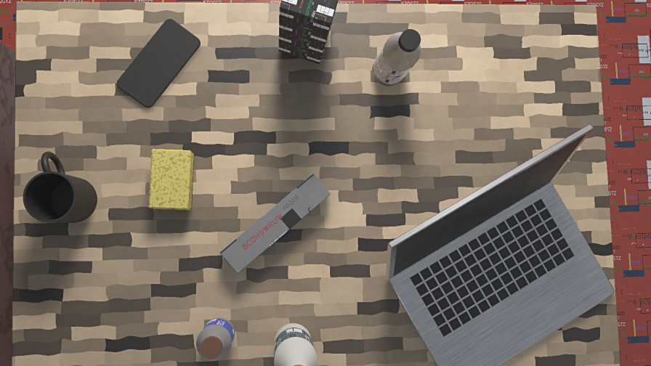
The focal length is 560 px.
The laptop at x=498, y=266 — depth?
A: 52.6 cm
B: 94.1 cm
C: 29.5 cm
D: 168.0 cm
B
How far is the bottle at x=215, y=339 away from the laptop at x=498, y=266?
A: 23.4 cm
B: 47.4 cm
B
Could you estimate how far the point at x=453, y=299 is from the camera?
A: 153.9 cm
B: 92.9 cm
B
In this image, is the bottle at x=215, y=339 over 40 cm away from the camera?
A: No
B: Yes
B
Is the camera closer to the point at x=298, y=99 than to the point at x=635, y=323?
A: No
B: Yes
B
